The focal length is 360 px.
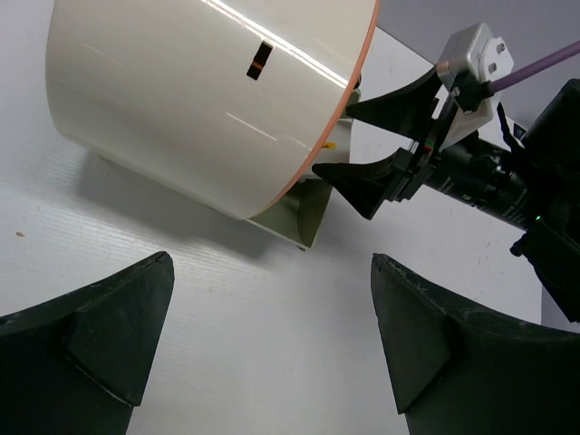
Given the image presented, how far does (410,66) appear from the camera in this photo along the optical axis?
0.624 metres

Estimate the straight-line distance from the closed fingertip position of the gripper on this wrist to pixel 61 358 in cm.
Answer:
8.6

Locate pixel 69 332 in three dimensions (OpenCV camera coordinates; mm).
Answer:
(-47, 25, 78)

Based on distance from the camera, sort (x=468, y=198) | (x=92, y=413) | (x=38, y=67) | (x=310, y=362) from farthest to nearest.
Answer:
(x=310, y=362)
(x=38, y=67)
(x=468, y=198)
(x=92, y=413)

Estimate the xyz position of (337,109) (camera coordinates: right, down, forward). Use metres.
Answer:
(0.035, -0.071, 0.227)

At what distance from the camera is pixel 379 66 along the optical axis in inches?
23.32

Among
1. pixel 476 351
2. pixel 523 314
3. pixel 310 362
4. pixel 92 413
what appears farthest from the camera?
pixel 523 314

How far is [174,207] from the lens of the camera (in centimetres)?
41.4

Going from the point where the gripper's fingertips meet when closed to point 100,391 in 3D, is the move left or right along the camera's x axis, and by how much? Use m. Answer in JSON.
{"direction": "left", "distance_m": 0.042}

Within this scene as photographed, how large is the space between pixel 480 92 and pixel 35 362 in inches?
10.62

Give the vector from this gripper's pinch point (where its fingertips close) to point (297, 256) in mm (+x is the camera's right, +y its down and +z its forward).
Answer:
(25, 30, 324)

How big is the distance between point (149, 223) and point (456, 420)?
1.231 feet

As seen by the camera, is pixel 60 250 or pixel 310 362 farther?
pixel 310 362

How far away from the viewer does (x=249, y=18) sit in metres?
0.206

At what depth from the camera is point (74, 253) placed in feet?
1.191

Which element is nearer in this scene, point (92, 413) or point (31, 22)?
point (92, 413)

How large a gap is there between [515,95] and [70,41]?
76.0cm

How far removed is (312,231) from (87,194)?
0.244m

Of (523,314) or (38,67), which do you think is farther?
(523,314)

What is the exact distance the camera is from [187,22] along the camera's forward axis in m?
0.198

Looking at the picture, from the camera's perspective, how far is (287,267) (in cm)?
46.5

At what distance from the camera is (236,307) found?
42.7 cm

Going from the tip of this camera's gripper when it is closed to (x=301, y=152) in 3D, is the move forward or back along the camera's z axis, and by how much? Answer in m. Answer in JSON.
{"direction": "forward", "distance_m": 0.086}

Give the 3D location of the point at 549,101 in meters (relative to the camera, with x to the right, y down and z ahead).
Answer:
(0.509, -0.229, 0.672)

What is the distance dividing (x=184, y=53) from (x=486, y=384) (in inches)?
8.28

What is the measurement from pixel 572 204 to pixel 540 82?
0.518m

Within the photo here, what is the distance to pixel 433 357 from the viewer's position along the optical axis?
0.284ft
